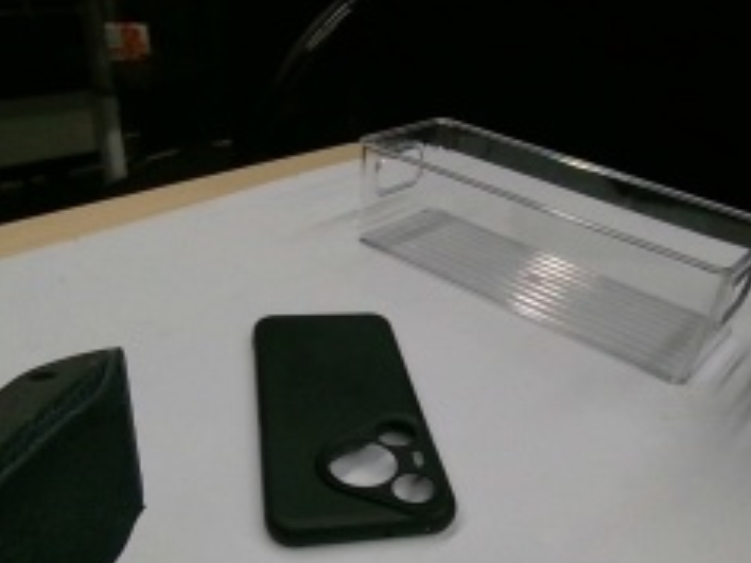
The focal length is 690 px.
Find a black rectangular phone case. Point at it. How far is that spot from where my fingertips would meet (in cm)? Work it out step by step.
Where the fingertips would meet: at (475, 387), depth ~ 11.2 cm
Black rectangular phone case: at (354, 475), depth ~ 29.5 cm
Ahead = object depth - fingertip depth = 29.5 - 11.2 = 18.3 cm
Right of the fingertips ~ -3.5 cm
Down from the fingertips ~ 4.1 cm
Total distance = sqrt(ahead**2 + right**2 + down**2) = sqrt(18.3**2 + (-3.5)**2 + 4.1**2) = 19.1 cm
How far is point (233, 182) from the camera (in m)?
0.630
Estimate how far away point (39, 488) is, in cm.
6.3
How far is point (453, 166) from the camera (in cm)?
53.0
